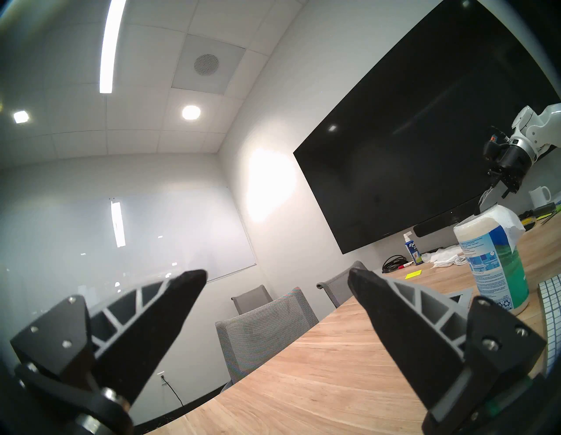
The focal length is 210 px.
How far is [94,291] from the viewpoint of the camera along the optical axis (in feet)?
5.808

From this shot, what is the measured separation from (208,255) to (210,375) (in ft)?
4.295

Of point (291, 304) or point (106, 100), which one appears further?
point (106, 100)

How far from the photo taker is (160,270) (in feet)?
7.210

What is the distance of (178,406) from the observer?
5.587 feet

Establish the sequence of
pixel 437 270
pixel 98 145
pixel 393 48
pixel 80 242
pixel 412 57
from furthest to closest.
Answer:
1. pixel 98 145
2. pixel 80 242
3. pixel 393 48
4. pixel 412 57
5. pixel 437 270

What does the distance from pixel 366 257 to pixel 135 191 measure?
2.594 m

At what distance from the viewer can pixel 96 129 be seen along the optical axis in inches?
77.52

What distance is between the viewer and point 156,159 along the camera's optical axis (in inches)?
106.33

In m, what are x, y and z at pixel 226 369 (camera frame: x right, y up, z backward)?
(-0.562, -1.639, -2.093)

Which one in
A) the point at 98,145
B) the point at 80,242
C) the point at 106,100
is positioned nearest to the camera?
the point at 106,100

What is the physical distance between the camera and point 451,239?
1162 millimetres

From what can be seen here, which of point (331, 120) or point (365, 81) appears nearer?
point (365, 81)

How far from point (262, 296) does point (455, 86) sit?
8.510 ft

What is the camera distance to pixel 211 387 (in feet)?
6.374

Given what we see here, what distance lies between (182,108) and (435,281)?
270.7 centimetres

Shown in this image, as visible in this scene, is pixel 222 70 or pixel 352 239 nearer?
pixel 352 239

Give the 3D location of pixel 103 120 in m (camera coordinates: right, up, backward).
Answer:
(-1.854, 1.007, -1.921)

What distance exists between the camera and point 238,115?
8.658 ft

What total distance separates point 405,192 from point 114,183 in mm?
2908

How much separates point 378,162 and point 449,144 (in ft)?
1.335

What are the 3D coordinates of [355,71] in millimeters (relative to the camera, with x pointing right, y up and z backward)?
(547, 1029, -1393)

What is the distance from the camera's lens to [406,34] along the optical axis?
3.511 feet
